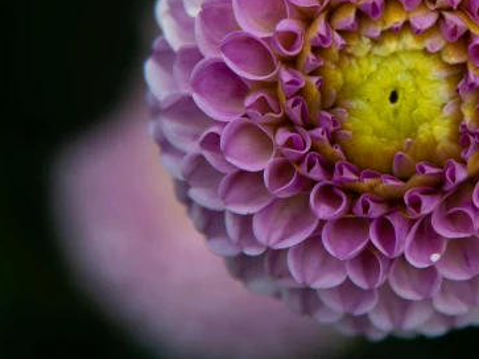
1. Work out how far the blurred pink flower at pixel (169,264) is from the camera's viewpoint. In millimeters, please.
Approximately 243 millimeters.
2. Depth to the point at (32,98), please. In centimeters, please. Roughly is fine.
Maybe 26 centimeters.
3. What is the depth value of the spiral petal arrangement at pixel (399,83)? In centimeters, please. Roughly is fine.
The depth is 18 centimeters.
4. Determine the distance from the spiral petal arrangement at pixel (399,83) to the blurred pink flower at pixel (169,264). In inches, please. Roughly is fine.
I'd say 3 inches.
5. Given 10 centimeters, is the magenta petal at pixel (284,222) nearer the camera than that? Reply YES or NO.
NO.
